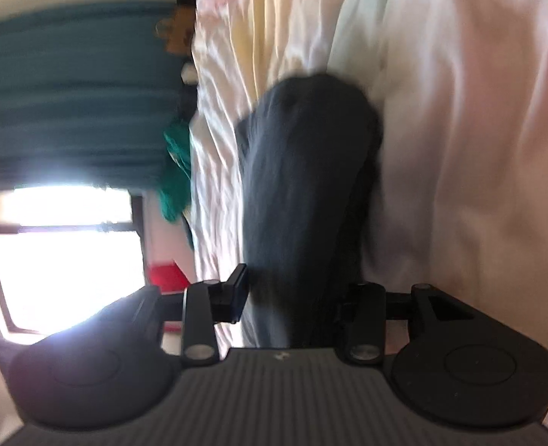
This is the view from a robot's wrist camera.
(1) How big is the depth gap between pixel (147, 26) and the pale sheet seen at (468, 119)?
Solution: The depth of pixel (147, 26) exceeds that of the pale sheet seen at (468, 119) by 1345 mm.
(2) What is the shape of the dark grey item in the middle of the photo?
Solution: It is a long, bunched-up shape with a rounded far end.
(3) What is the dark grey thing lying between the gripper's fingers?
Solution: a bunched-up piece of cloth
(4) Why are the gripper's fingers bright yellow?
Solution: They aren't yellow; they're black.
